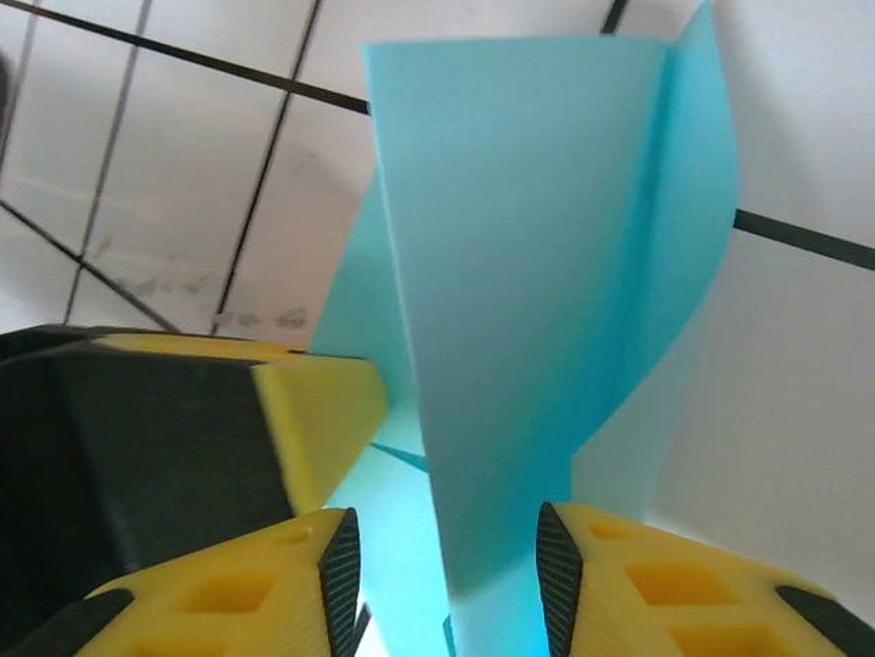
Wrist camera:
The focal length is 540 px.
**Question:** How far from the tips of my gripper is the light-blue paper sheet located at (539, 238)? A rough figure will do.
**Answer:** Close to 2 in.

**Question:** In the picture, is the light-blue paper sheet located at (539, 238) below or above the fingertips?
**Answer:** In the picture, the light-blue paper sheet located at (539, 238) is above the fingertips.

